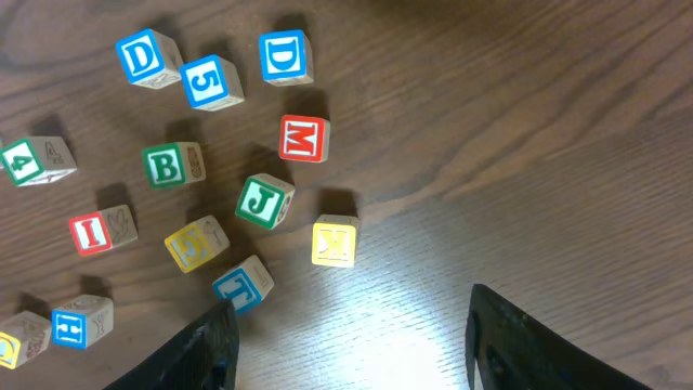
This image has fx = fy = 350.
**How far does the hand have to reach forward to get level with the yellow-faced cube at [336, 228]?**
14 cm from the fingertips.

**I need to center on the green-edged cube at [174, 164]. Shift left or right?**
The answer is left.

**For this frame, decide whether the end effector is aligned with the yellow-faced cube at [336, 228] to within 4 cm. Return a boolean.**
false

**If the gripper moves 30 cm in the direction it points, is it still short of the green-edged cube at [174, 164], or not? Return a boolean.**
false

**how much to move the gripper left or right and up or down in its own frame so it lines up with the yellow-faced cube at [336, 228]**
Move 1 cm to the left and 5 cm down.

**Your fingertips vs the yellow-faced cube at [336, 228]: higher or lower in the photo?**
The fingertips are lower in the photo.

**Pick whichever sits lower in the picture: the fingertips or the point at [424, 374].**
In the picture, the point at [424, 374] appears lower than the fingertips.

